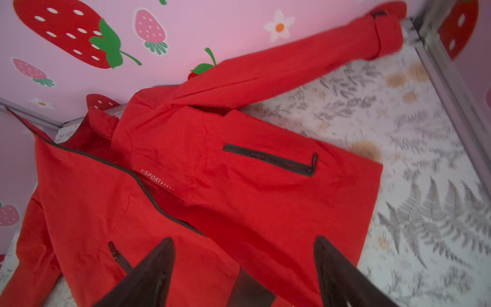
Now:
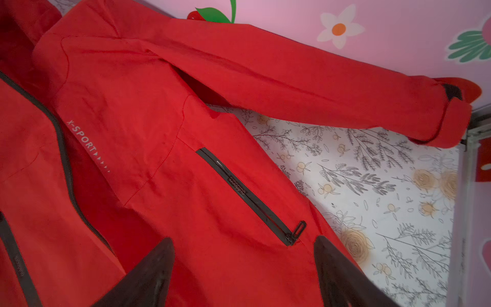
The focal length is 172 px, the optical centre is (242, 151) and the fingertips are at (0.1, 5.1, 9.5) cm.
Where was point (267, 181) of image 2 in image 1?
[278, 142]
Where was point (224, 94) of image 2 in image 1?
[226, 103]
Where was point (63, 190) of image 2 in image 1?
[152, 208]
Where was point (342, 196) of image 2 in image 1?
[338, 124]
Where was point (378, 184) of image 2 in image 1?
[361, 102]
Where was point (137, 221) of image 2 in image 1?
[201, 209]
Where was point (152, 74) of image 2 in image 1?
[179, 117]
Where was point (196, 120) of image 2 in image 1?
[215, 129]
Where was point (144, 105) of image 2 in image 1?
[180, 138]
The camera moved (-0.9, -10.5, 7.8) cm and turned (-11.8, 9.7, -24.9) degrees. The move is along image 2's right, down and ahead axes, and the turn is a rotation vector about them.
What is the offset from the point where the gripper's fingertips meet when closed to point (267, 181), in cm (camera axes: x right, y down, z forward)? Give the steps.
Match in image 1: (278, 142)
Lens distortion: small
Corrected for the turn = (278, 142) rotated by (11.8, -9.7, 24.9) degrees = (258, 117)
Parallax in y = 117 - 181 = -64 px
Pixels from centre = 117 - 151 = -34 px
Depth = (focal length * move down - pixels from centre * move ahead) / parallax = (172 * (-10.5) - (-34) * 7.8) / (-64) = (-1806 - (-265.2)) / (-64) = -1540.8 / (-64) = 24.1 cm
Right of the camera ≈ 3.5 cm
Down from the camera ≈ 4.0 cm
Offset = (right, down, depth) - fingertips = (3.5, 4.0, 24.1) - (0.1, 5.1, 9.5) = (3.4, -1.1, 14.6) cm
Between the fingers? no
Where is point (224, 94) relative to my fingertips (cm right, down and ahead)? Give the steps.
Match in image 1: (226, 103)
Lens distortion: small
Corrected for the turn = (226, 103) rotated by (11.8, -9.7, 24.9) degrees = (227, 52)
Parallax in y = 52 - 94 = -42 px
Pixels from centre = 52 - 151 = -99 px
Depth = (focal length * move down - pixels from centre * move ahead) / parallax = (172 * (-10.5) - (-99) * 7.8) / (-42) = (-1806 - (-772.2)) / (-42) = -1033.8 / (-42) = 24.6 cm
Right of the camera ≈ -2.6 cm
Down from the camera ≈ -7.5 cm
Offset = (right, down, depth) - fingertips = (-2.6, -7.5, 24.6) - (0.1, 5.1, 9.5) = (-2.7, -12.6, 15.1) cm
Between the fingers? no
